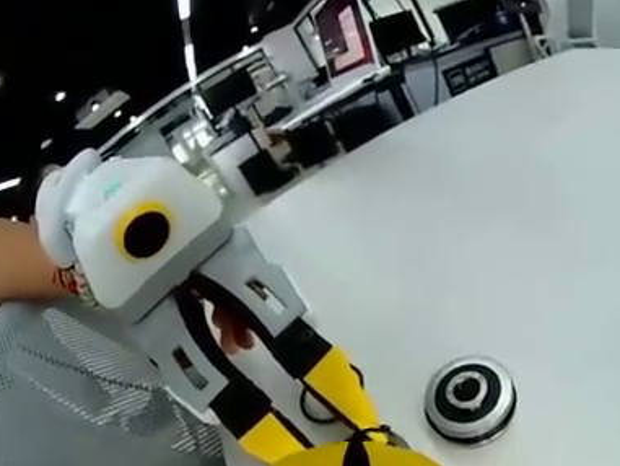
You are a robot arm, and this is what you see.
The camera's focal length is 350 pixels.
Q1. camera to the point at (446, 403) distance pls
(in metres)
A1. 0.130 m from the camera.

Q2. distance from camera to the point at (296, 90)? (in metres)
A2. 5.139 m, roughly.

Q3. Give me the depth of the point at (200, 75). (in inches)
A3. Estimated at 198.3 in.

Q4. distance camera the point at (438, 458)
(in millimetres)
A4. The depth is 124 mm.

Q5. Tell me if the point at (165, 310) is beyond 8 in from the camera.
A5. no

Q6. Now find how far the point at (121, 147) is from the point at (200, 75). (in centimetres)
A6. It comes to 175.0 cm.

